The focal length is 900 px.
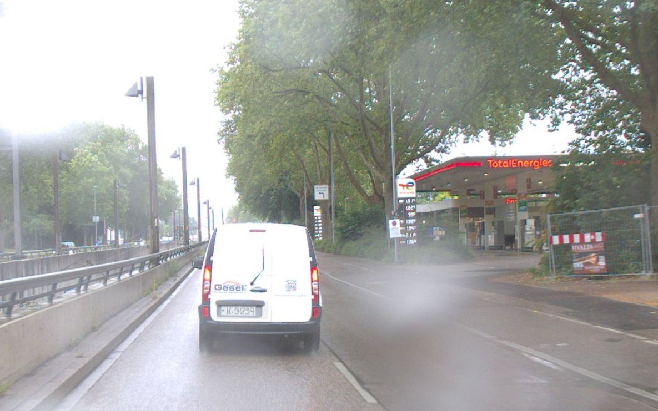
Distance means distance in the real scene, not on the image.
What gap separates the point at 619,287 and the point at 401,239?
2627 centimetres

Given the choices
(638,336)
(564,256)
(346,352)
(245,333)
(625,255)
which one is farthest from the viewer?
(564,256)

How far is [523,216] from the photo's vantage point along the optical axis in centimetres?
6001

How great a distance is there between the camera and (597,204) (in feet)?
92.4

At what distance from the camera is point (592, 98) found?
4309 centimetres

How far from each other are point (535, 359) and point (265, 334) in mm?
3816

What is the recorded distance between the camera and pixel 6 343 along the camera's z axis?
8225mm

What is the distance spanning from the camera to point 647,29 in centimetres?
2603

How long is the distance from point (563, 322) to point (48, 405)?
11156 mm

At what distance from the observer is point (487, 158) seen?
56.2 meters

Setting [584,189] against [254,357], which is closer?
[254,357]

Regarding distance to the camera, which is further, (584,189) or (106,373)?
(584,189)

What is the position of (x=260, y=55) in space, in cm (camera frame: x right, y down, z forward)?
(-348, -727, 4556)

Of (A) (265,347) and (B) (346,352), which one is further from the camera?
(B) (346,352)

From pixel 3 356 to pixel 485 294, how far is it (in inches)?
683

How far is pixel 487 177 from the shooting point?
211ft

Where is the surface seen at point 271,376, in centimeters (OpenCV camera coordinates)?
(-76, 215, 1173)

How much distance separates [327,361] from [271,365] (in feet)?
2.58

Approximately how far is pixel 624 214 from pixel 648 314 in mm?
10817

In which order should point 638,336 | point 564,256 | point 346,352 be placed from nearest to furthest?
1. point 346,352
2. point 638,336
3. point 564,256

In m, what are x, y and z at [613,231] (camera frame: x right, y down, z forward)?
(7.99, 0.69, 25.91)

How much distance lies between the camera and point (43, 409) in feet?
24.8

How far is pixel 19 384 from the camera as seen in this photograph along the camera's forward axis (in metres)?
8.57
